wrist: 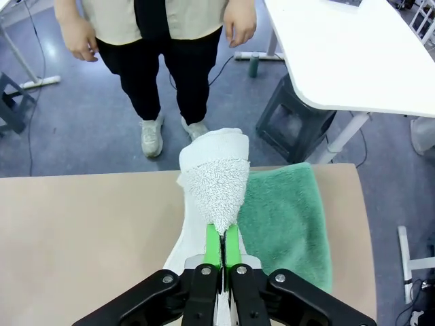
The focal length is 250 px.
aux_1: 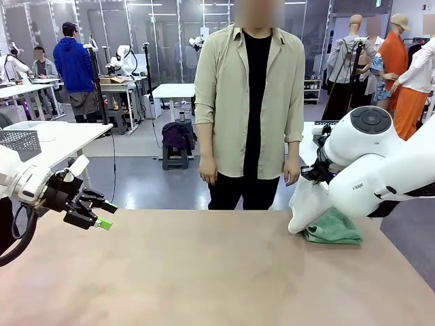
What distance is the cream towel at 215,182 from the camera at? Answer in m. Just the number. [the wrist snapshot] 0.142
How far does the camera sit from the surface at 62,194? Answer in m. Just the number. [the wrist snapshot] 0.348
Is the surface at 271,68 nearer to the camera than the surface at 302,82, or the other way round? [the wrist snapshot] surface at 302,82
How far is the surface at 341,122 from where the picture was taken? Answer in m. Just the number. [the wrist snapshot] 1.425
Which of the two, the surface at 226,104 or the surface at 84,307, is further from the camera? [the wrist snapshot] surface at 226,104
